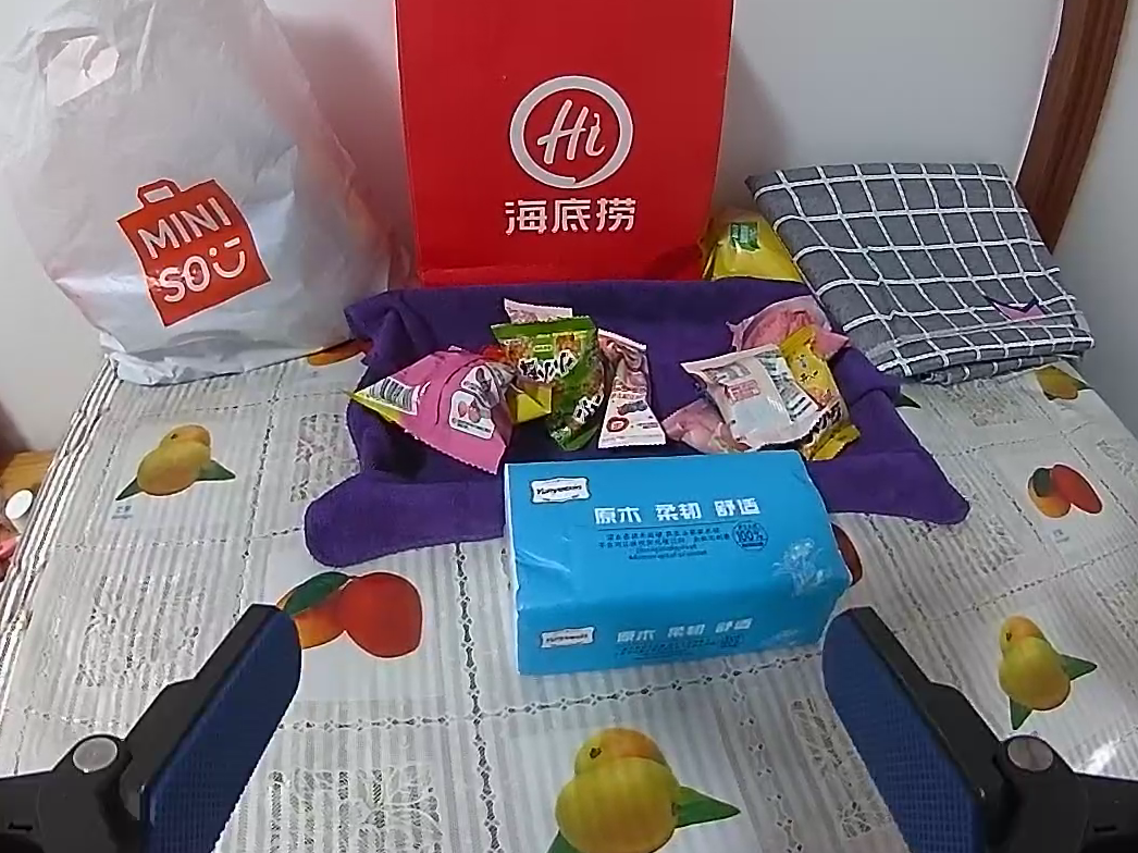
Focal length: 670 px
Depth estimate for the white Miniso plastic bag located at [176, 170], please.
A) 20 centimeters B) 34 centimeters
B)
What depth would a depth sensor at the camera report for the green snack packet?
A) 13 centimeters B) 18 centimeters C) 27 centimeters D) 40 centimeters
D)
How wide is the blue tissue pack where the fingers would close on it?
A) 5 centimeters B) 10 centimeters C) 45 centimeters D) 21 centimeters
B)
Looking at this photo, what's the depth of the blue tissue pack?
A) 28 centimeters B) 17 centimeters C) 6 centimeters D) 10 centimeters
A)
